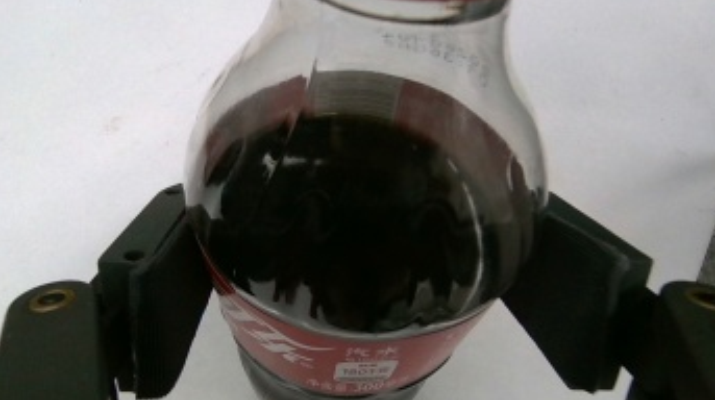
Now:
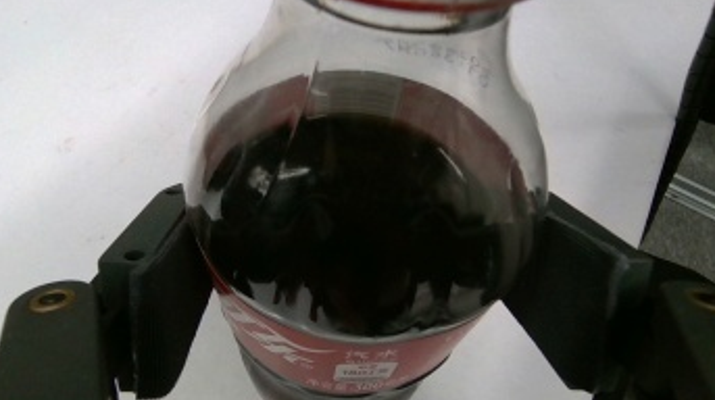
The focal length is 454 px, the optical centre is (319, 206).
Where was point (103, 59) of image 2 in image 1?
[154, 41]
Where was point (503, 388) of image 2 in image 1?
out of view
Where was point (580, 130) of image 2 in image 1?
[639, 150]
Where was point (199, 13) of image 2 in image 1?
[251, 2]
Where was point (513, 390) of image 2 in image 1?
out of view
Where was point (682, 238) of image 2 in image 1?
out of view
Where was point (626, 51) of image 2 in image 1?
[690, 71]
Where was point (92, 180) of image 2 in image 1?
[137, 161]
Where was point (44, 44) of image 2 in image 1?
[97, 22]
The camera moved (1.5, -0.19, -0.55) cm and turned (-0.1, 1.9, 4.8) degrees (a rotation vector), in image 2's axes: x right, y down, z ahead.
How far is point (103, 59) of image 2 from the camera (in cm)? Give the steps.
In image 1: (154, 41)
Lens distortion: small
With the camera's turn undone = (154, 41) rotated by (0.1, -1.9, -4.8) degrees = (123, 53)
Shift in x = 123 - 103 = 20 px
Pixels from centre = 123 - 319 = -196 px
Depth = (focal length * move right - pixels from centre * move ahead) / shift = (454 * 1.5 - (-196) * (-0.55)) / 20 = (681 - 107.8) / 20 = 573.2 / 20 = 28.7 cm
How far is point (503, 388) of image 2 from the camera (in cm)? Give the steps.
In image 1: out of view, so can't triangulate
Depth by eye ~ 18.6 cm
